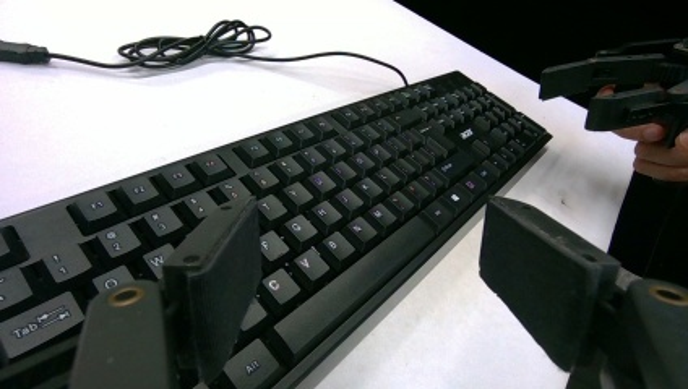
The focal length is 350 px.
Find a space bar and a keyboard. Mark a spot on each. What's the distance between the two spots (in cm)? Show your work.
Space bar: pixel (297, 334), depth ≈ 14.7 cm
Keyboard: pixel (370, 175), depth ≈ 23.4 cm
Offset across the image ≈ 8.0 cm
Depth offset = 23.4 - 14.7 = 8.7 cm
Straight-line distance = √(offset across the image² + depth offset²) = √(8.0² + 8.7²) = 11.8 cm
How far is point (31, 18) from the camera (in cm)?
27.6
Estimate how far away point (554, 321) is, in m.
0.072
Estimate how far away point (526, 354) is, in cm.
19.2
